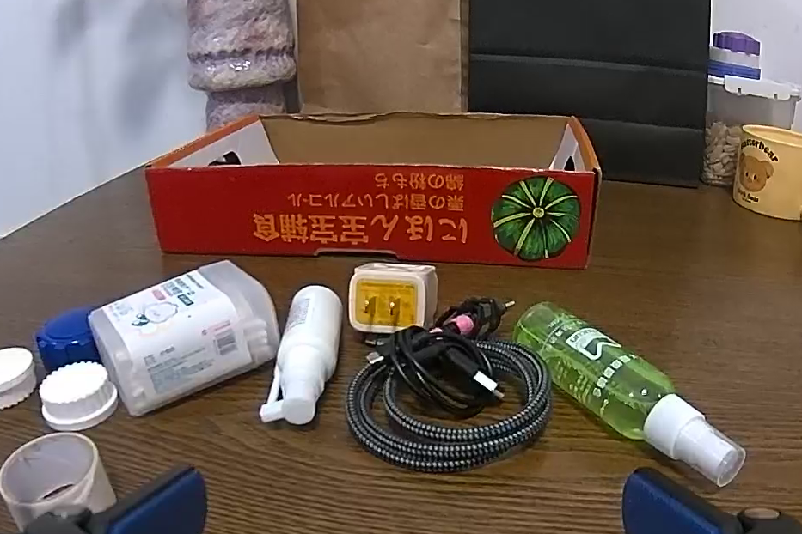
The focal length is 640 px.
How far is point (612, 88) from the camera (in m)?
0.609
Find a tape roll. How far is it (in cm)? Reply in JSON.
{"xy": [52, 479], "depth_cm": 22.8}
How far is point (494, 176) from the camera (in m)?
0.403
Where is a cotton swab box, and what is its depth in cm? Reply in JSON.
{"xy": [184, 336], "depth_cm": 27.8}
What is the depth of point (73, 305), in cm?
39.9
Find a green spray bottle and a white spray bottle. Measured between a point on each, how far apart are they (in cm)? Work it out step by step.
Green spray bottle: pixel (622, 389), depth: about 25.5 cm
White spray bottle: pixel (306, 354), depth: about 28.9 cm
Offset across the image: about 13.6 cm
Depth offset = 28.9 - 25.5 = 3.4 cm
Distance = sqrt(offset across the image^2 + depth offset^2) = sqrt(13.6^2 + 3.4^2) = 14.0 cm
